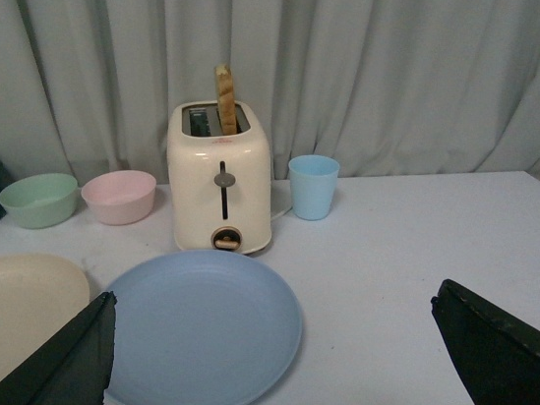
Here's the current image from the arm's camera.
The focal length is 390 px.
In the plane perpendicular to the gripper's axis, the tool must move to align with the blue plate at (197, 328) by 4 cm left and 26 cm down.
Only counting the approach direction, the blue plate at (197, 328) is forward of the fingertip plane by 23 cm.
